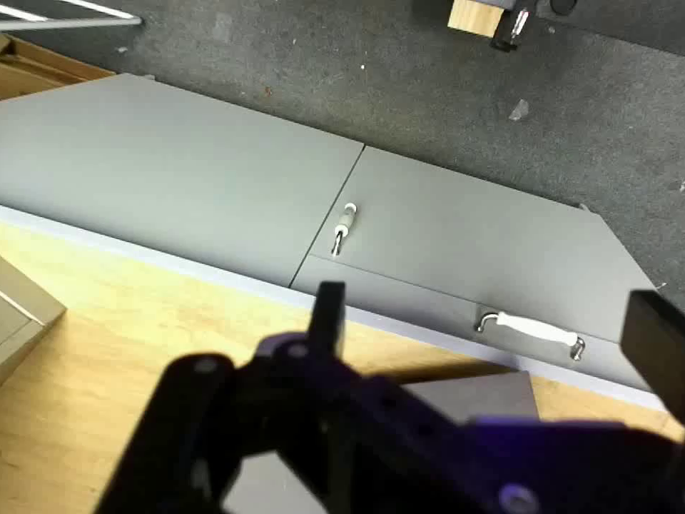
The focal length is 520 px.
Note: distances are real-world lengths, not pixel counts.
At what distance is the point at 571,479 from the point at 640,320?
0.264 feet

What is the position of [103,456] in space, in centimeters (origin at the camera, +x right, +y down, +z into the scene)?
(-29.9, 25.0, 67.7)

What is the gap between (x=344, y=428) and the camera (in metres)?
0.09

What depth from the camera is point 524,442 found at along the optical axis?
3.65 inches

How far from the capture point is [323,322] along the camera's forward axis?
135 mm

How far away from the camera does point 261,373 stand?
11.9cm

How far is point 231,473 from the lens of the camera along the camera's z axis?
4.58 inches

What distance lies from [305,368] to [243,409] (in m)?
0.02

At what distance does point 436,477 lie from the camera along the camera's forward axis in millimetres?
74

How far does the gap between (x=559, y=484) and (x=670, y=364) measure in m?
0.07

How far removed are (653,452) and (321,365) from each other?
65mm

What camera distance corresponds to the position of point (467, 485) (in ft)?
0.23

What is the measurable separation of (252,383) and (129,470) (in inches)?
1.36

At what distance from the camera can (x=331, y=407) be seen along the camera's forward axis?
94mm

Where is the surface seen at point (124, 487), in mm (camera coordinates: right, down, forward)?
(-34, 36, 84)

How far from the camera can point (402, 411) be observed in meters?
0.09

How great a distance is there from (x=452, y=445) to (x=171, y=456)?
47 millimetres

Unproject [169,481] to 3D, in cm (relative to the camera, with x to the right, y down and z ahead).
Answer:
(-2.7, 3.6, 8.5)
